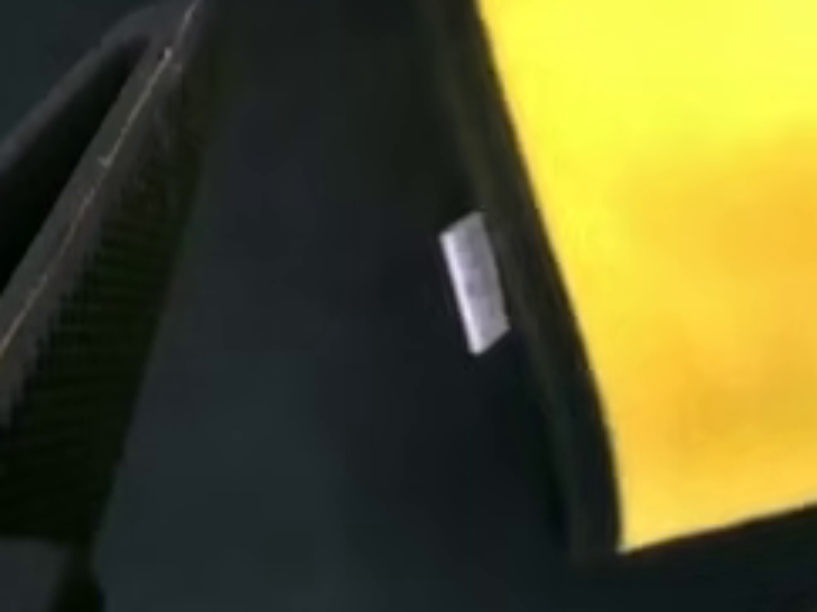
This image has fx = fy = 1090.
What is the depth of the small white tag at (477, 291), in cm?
20.8
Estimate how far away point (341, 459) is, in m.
0.21
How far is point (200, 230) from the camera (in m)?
0.21
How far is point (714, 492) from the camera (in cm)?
18.8
